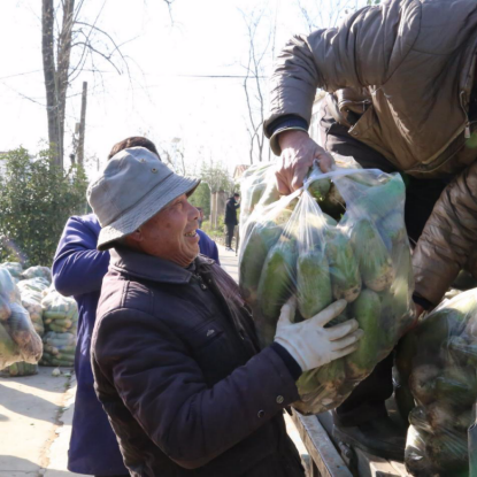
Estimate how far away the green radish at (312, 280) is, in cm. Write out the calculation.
Opposite edges: (306, 250), (314, 315)
True span ≈ 17.3 cm
Span in pixels = √((314 − 306)² + (315 − 250)²) = 65 px
Focal length ≈ 630 px
Distance = focal length × true span ÷ span in pixels = 630 × 17.3 ÷ 65 = 167.7 cm
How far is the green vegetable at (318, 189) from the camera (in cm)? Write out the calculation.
Opposite edges: (307, 187), (331, 187)
True span ≈ 7.0 cm
Span in pixels = 331 − 307 = 24 px
Distance = focal length × true span ÷ span in pixels = 630 × 7.0 ÷ 24 = 183.8 cm
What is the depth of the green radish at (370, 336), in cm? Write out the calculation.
Opposite edges: (366, 288), (361, 379)
True span ≈ 25.3 cm
Span in pixels = √((366 − 361)² + (379 − 288)²) = 91 px
Distance = focal length × true span ÷ span in pixels = 630 × 25.3 ÷ 91 = 175.2 cm
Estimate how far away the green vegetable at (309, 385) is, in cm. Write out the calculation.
Opposite edges: (303, 372), (309, 395)
True span ≈ 6.5 cm
Span in pixels = √((309 − 303)² + (395 − 372)²) = 24 px
Distance = focal length × true span ÷ span in pixels = 630 × 6.5 ÷ 24 = 170.6 cm
